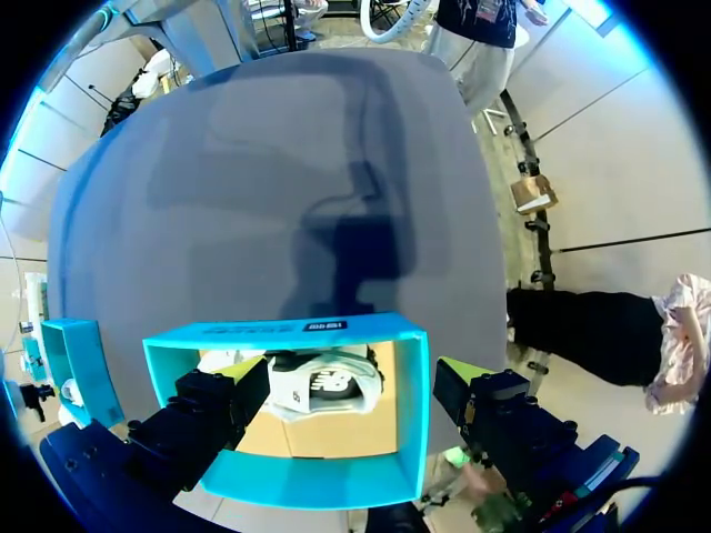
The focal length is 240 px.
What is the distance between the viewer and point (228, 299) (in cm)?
36.2

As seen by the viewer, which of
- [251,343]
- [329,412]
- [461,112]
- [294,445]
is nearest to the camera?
[251,343]

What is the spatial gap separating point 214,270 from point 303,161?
249 mm

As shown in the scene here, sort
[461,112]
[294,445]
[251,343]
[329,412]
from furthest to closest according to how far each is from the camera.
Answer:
1. [461,112]
2. [294,445]
3. [329,412]
4. [251,343]

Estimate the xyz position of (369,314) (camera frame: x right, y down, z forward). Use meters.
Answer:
(0.025, 0.068, 0.367)

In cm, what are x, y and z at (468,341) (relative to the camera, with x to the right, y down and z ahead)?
(21.3, 12.9, 38.6)

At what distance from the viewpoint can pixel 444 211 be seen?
1.284ft

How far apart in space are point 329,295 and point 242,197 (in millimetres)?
233

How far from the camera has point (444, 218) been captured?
1.282ft

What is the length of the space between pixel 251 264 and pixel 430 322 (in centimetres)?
31.8

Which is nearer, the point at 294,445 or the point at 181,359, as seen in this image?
the point at 181,359

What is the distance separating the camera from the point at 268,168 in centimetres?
37.4

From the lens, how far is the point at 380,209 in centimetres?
38.4

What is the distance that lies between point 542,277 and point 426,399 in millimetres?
1484

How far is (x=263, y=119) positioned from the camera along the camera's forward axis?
1.234 ft

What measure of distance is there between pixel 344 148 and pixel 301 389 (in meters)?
0.392

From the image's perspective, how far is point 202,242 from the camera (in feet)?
1.189

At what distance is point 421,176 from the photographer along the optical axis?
39.1cm

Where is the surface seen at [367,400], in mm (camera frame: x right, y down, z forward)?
(16, 157, 257)

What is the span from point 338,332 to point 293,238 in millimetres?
185

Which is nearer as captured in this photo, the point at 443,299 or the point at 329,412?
the point at 329,412

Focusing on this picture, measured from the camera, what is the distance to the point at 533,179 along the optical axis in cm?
106.1
